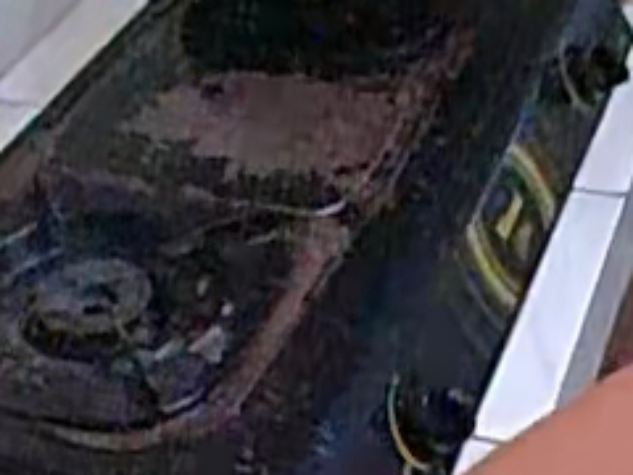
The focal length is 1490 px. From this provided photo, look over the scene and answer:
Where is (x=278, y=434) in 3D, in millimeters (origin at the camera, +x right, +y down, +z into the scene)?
(-21, 107, 815)

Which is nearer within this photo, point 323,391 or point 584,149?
point 323,391

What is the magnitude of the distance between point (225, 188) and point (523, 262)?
0.207 meters

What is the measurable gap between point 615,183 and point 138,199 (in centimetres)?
40.6

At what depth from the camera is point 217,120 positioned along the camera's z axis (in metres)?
1.037

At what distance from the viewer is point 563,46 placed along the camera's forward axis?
118.6 cm

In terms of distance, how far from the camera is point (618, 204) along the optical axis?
1.162 metres

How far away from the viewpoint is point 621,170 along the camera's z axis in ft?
3.890

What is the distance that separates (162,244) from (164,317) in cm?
6.2

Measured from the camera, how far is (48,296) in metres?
0.908

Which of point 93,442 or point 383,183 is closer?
point 93,442

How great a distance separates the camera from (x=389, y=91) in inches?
40.66

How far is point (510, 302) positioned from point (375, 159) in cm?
13.1

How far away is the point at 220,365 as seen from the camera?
86.3cm

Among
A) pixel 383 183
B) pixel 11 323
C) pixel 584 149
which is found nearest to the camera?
pixel 11 323

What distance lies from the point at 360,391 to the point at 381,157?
203 mm

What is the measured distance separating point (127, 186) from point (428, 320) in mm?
220

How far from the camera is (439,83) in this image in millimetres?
1048

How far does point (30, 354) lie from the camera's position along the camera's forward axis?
0.860m

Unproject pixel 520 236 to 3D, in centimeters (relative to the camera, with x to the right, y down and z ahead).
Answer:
(13.6, -0.1, 100.5)

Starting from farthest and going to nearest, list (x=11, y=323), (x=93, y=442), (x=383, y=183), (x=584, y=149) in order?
(x=584, y=149) → (x=383, y=183) → (x=11, y=323) → (x=93, y=442)

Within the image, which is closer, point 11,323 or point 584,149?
point 11,323

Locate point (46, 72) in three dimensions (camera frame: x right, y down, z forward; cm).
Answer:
(-27.9, -17.0, 151.4)
